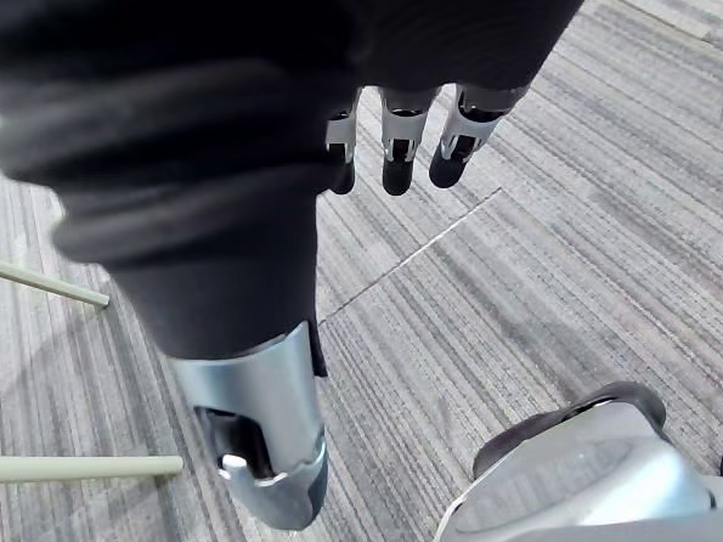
**From where this photo was taken, how far away is the point at (x=333, y=308)?
A) 52 centimeters B) 33 centimeters**
A) 52 centimeters

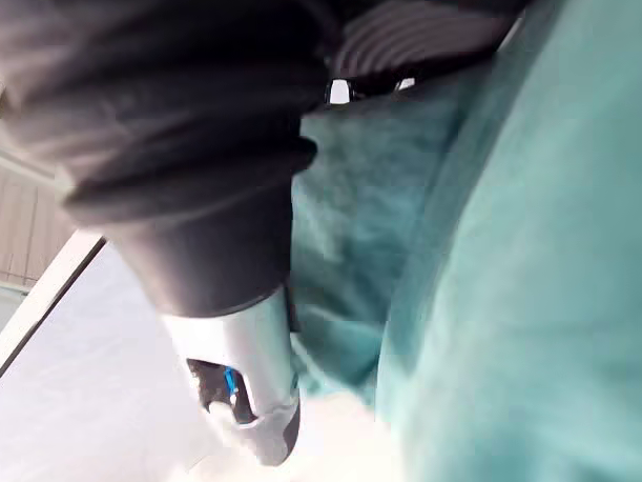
**From where this photo was taken, how far away is the point at (x=84, y=96)?
A) 7 centimeters B) 5 centimeters**
A) 7 centimeters

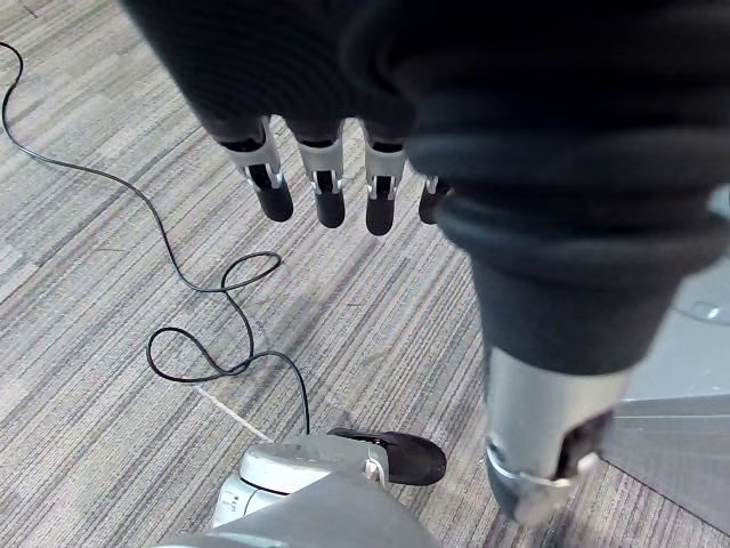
**From where this photo was taken, how far away is the point at (x=233, y=353)?
A) 57 centimeters B) 30 centimeters C) 15 centimeters**
A) 57 centimeters

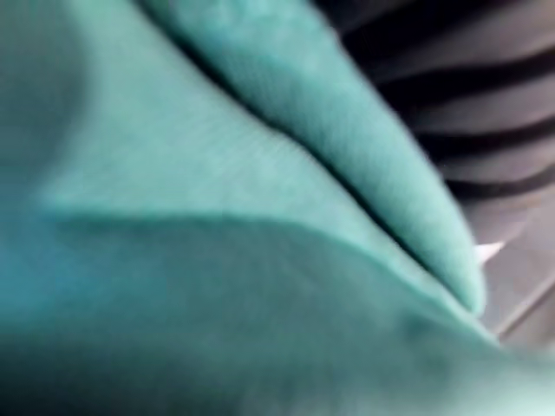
**From where this photo was taken, how far away is the point at (x=230, y=146)?
A) 3 centimeters B) 4 centimeters C) 7 centimeters D) 12 centimeters**
C) 7 centimeters

